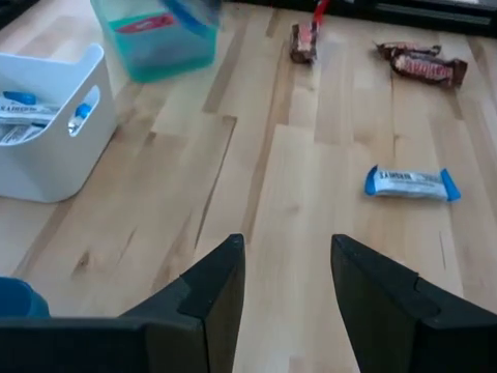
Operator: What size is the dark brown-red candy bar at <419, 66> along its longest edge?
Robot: Roughly 9 centimeters at its longest.
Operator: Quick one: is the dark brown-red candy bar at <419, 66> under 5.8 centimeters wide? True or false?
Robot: True.
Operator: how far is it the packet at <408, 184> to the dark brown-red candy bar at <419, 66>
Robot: 21 centimeters or so.
